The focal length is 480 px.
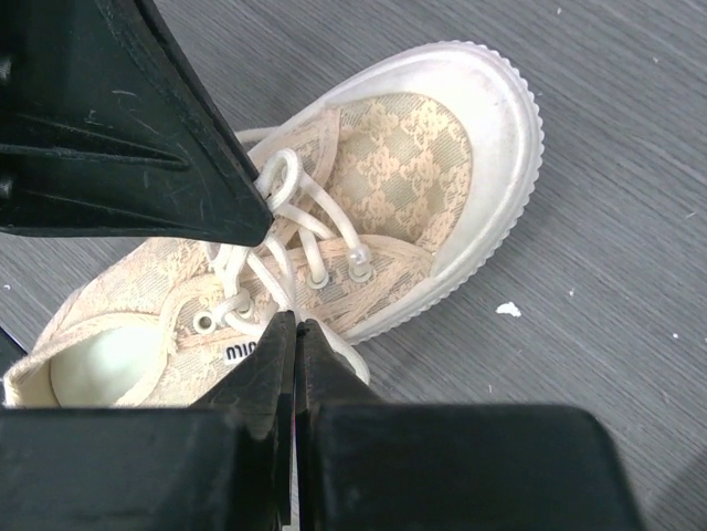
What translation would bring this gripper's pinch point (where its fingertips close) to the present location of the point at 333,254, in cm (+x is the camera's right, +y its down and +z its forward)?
(1.0, -2.4, 3.4)

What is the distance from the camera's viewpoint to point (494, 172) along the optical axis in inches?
6.80

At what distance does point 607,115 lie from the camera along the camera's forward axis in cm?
21.5

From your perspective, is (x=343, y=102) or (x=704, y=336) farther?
(x=704, y=336)

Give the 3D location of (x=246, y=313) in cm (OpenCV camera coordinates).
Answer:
(-4.0, 1.8, 17.7)

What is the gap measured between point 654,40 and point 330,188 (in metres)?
0.148

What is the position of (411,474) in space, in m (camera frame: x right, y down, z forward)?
(0.004, 0.014, 0.033)

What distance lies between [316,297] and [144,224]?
0.074 meters

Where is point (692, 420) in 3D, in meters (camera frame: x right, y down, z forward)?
(0.144, 0.067, 0.217)

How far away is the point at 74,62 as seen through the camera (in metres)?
0.103

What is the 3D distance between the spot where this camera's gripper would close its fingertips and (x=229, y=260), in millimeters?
38

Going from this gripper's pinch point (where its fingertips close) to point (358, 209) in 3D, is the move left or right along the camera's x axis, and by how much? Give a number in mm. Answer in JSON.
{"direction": "right", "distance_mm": 20}

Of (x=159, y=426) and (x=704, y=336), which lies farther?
(x=704, y=336)

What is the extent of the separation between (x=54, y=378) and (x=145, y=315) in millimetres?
54

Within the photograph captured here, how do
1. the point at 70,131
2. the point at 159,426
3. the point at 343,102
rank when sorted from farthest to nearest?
the point at 343,102 → the point at 70,131 → the point at 159,426

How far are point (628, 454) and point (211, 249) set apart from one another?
0.658ft

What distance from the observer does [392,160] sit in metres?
0.191

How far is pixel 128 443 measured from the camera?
32 mm

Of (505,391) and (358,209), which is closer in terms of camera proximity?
(358,209)

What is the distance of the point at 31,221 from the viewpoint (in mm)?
113

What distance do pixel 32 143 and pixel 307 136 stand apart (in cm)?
9.9

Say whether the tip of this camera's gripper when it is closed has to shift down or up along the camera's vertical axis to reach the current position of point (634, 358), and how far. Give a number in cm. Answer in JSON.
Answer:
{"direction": "down", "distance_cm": 2.1}

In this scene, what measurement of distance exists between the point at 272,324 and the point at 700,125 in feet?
0.645

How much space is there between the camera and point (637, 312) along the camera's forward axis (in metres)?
0.218

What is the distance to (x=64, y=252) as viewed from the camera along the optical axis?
25.1 centimetres

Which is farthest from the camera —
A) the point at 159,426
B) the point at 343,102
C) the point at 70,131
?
the point at 343,102

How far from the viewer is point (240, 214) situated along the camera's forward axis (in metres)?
0.142
